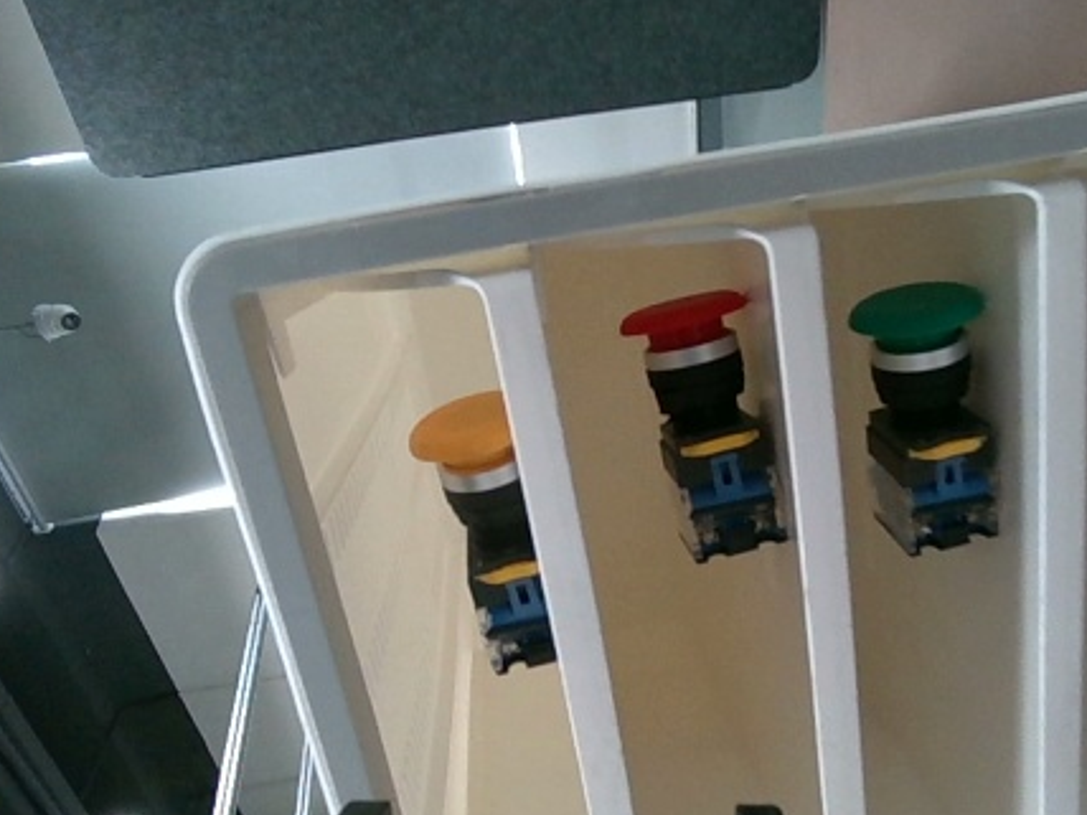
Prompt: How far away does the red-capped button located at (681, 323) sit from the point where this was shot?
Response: about 11.3 in

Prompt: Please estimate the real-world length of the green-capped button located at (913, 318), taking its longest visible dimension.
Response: about 1.4 in

